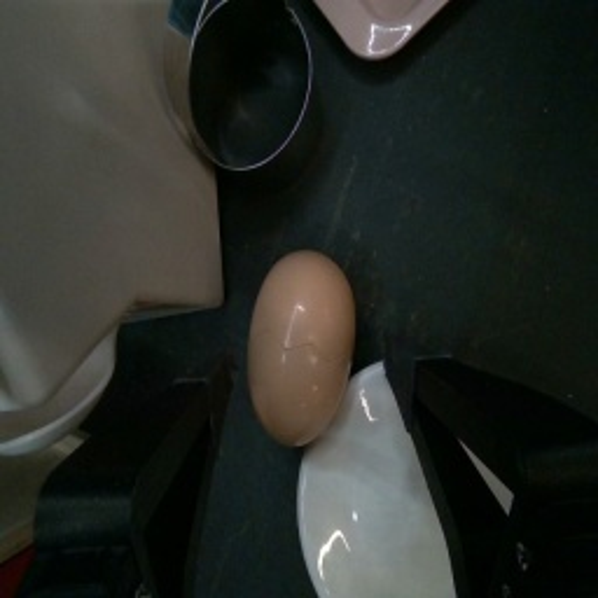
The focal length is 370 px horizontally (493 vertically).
What is the direct line distance between the white dish at <395, 503> and the egg at <300, 349>? Round it. Use a full sentence.

In the real scene, the white dish at <395, 503> and the egg at <300, 349> are separated by 7 centimetres, point to point.

From this vantage point, how far off is the white dish at <395, 503>? Round it. Use a full sentence.

Seen from the camera, the white dish at <395, 503> lies at a depth of 16 centimetres.

will need to grip the egg at <300, 349>, how wide is it
Round it. Use a full sentence.

The width across the egg at <300, 349> works out to 5 centimetres.

How far back from the lens is the egg at <300, 349>? Round it. Use a full sentence.

The distance between the lens and the egg at <300, 349> is 15 centimetres.

